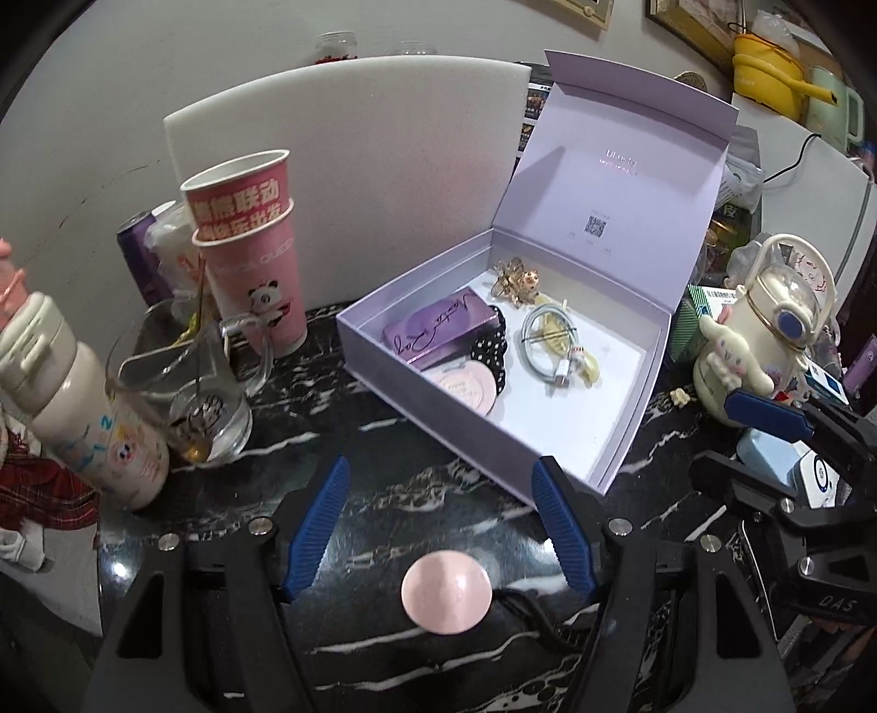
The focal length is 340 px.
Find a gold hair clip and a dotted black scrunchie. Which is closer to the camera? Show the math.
Gold hair clip: pixel (515, 283), depth ≈ 34.0 cm
Dotted black scrunchie: pixel (490, 344), depth ≈ 27.0 cm
Compare the depths: 27.0 < 34.0
Answer: dotted black scrunchie
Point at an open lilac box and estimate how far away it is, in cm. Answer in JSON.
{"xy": [481, 450], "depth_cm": 21.5}
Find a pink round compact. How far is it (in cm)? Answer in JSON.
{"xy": [466, 386], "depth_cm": 24.7}
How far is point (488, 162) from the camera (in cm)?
29.7
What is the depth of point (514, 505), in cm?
21.1
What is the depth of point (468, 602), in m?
0.151
